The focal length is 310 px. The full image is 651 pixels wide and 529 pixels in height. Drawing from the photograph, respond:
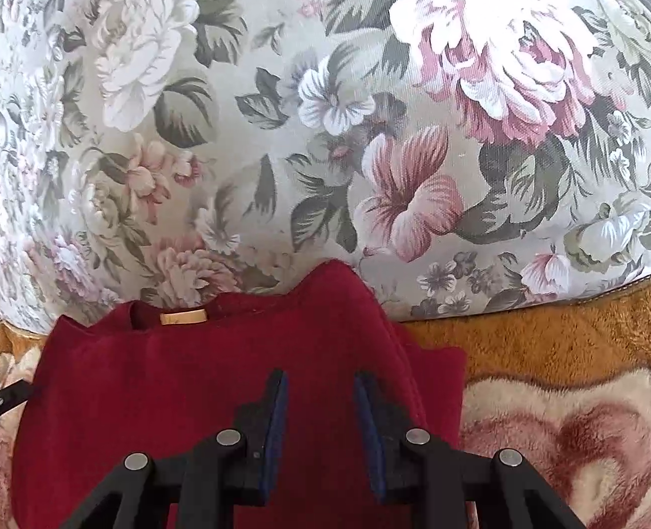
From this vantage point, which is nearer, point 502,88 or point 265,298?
point 502,88

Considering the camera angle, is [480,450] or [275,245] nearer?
[480,450]

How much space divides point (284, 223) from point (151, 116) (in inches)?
4.60

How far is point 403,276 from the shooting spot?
17.4cm

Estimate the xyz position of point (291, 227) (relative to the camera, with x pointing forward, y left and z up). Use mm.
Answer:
(171, 19, 21)

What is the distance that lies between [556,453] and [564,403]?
0.094 feet

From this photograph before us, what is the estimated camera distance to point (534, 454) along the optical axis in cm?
10.5

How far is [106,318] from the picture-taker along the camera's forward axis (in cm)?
23.4

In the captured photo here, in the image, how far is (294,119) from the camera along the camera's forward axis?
0.147 m

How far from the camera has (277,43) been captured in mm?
134

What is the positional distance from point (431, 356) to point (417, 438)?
0.266 ft

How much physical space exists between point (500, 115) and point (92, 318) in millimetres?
391

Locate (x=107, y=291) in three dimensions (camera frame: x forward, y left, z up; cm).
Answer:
(23.2, 20.0, -1.9)

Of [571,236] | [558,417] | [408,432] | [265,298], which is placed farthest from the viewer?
[265,298]

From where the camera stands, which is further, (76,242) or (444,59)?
(76,242)

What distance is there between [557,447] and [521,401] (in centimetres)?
3.5

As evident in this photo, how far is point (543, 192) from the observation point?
0.128 metres

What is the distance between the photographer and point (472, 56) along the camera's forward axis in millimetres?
115

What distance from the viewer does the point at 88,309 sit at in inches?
10.14

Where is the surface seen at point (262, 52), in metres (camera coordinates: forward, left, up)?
(0.138, 0.033, 0.118)

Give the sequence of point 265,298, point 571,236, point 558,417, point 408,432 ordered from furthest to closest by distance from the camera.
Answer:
1. point 265,298
2. point 571,236
3. point 558,417
4. point 408,432

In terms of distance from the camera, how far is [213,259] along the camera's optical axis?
0.193 m

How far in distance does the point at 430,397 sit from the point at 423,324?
0.065m
